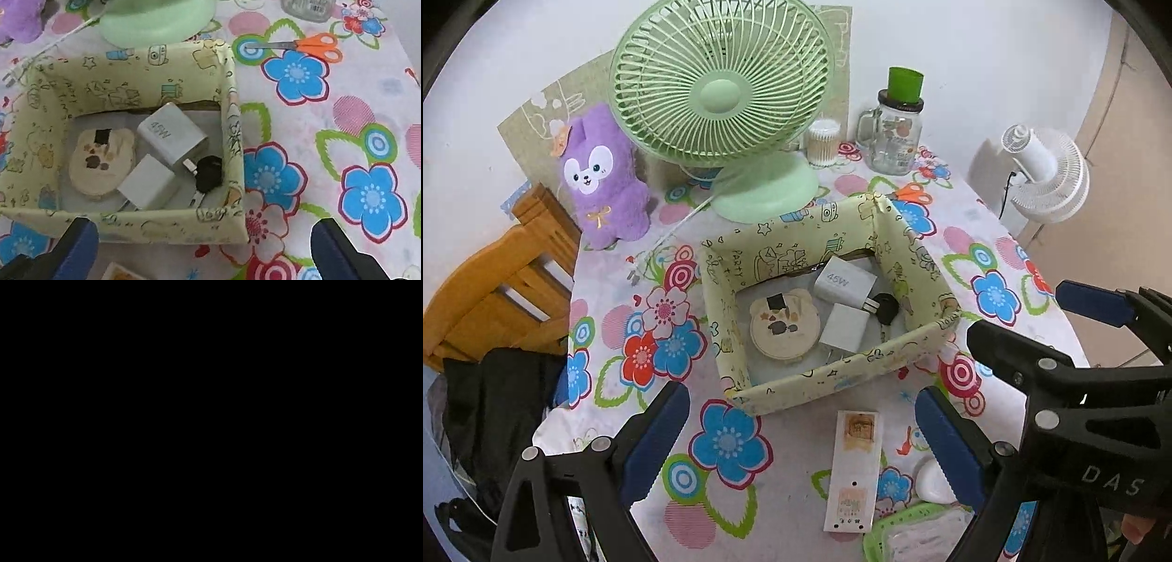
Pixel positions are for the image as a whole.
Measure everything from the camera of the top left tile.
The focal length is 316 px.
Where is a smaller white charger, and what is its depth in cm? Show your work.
Pixel: (148, 185)
Edges: (133, 205), (165, 166)
Span in pixels = √((165 - 133)² + (205 - 166)²) = 50 px
True span ≈ 4.6 cm
Distance from the camera = focal length · true span / span in pixels = 316 · 4.6 / 50 = 29.1 cm
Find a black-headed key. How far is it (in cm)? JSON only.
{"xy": [209, 172], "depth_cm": 30.3}
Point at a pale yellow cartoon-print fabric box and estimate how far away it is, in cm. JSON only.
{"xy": [125, 229], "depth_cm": 21.2}
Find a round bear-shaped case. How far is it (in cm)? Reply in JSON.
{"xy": [101, 161], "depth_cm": 31.0}
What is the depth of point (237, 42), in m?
0.400
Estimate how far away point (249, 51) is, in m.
0.391
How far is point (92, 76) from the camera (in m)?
0.288
